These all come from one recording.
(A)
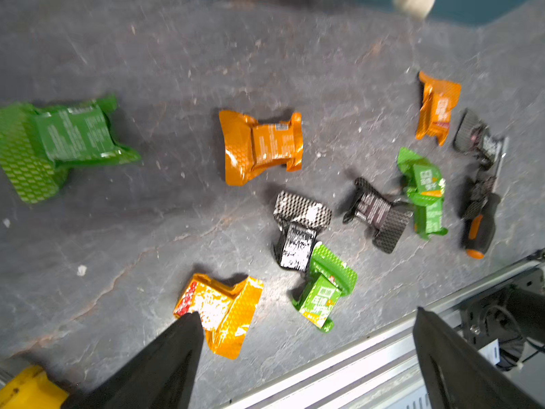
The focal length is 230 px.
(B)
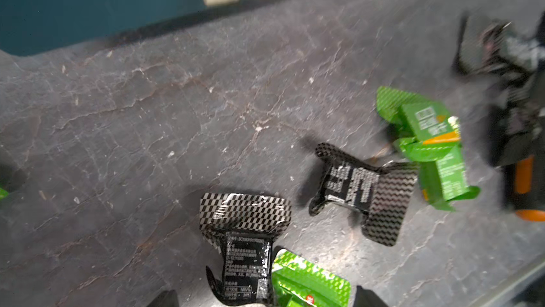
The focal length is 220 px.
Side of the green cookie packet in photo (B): right.
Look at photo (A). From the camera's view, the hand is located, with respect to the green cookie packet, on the left.
